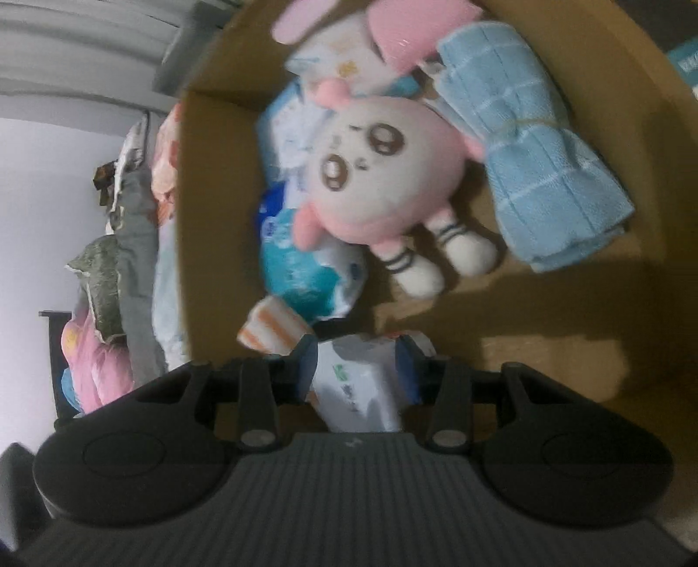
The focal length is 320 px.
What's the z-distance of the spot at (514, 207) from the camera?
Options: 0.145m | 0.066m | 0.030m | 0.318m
0.145m

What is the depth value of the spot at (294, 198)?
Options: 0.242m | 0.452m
0.242m

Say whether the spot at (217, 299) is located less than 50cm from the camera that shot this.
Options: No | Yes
Yes

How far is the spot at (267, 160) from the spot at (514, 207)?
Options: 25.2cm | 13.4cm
25.2cm

